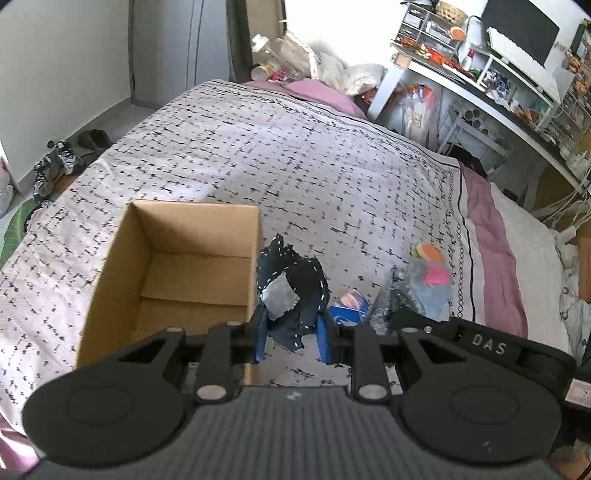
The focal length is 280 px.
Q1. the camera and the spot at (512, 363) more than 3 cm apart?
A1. Yes.

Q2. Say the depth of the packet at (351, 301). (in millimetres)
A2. It's roughly 316 mm from the lens.

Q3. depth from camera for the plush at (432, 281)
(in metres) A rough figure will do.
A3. The depth is 0.31 m.

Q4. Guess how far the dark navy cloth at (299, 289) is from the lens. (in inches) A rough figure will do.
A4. It's 5 in away.

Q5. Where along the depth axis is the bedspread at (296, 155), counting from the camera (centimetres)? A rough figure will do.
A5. Roughly 52 cm.

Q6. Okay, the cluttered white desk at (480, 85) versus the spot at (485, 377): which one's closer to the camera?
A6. Going with the spot at (485, 377).

